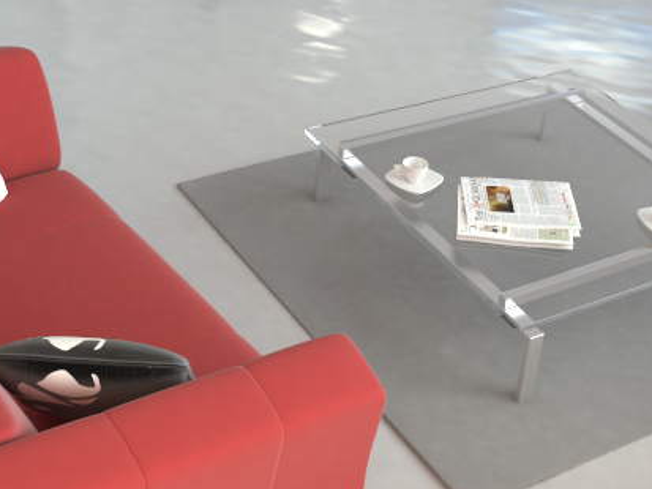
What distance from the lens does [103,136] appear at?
4959 mm

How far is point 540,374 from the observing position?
3994mm

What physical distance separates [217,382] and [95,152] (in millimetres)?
2192

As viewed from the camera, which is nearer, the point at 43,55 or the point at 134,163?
the point at 134,163

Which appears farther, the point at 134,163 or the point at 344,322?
the point at 134,163

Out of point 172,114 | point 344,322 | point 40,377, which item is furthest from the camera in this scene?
point 172,114

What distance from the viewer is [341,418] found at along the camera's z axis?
292 centimetres

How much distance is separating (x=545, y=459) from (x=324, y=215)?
127 centimetres

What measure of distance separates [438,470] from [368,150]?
1.19 metres

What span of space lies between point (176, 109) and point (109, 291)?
66.5 inches

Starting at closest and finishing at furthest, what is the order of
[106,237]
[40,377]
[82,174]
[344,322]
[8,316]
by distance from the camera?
[40,377]
[8,316]
[106,237]
[344,322]
[82,174]

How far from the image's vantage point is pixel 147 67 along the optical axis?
541 cm

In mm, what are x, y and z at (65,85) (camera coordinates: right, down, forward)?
(-942, -581, 5239)

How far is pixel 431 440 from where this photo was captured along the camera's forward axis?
3736 mm

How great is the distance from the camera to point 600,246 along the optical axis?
405 cm

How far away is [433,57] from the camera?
5.64 meters

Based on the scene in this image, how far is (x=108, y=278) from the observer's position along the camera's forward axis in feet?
11.8

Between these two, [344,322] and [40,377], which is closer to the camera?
[40,377]

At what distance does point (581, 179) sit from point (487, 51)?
4.91 feet

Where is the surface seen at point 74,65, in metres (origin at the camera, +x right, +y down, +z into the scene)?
(-0.93, -0.67, 5.37)

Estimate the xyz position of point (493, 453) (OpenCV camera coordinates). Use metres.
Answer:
(0.44, 0.56, 3.71)

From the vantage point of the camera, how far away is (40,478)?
2.58m

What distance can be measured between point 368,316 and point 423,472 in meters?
0.66
